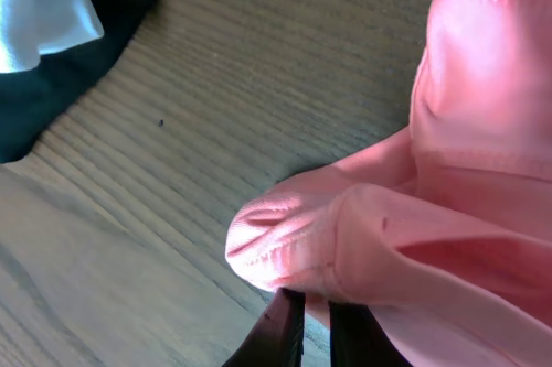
Tell me whether the jaws would still fall short of the black fabric near column 10, row 104 once pushed 15 cm along their axis.
Answer: nope
Sideways and up-down adjustment to point the claw at the black fabric near column 10, row 104 in cm? Answer in a sentence.
Answer: I'd say 12.1 cm left and 3.3 cm up.
How far am I from the pink cloth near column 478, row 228, measured at the fingertips in cm? Tell me briefly.
Answer: 4.7 cm away.
